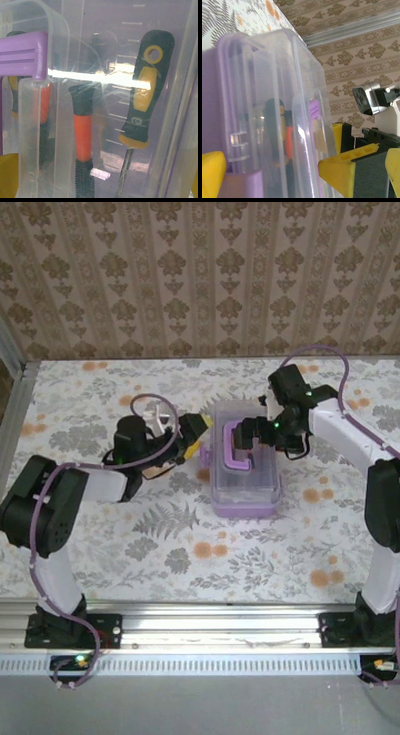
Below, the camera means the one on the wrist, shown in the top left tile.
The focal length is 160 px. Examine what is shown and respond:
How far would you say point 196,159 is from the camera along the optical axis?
3.16 inches

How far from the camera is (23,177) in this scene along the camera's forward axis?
0.089 metres

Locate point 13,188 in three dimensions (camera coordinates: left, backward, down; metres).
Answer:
(0.046, -0.086, 0.048)

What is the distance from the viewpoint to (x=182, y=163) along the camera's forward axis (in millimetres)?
78

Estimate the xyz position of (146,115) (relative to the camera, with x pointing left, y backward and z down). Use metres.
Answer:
(-0.024, -0.079, 0.008)

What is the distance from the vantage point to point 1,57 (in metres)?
0.081

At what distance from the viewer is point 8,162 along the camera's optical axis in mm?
82

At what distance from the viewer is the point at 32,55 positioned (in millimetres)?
73

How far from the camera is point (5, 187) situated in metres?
0.079

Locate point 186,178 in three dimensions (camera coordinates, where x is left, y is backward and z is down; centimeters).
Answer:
(-4.3, -7.9, 4.0)

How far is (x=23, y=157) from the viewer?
8.3cm

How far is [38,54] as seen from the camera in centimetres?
7.3
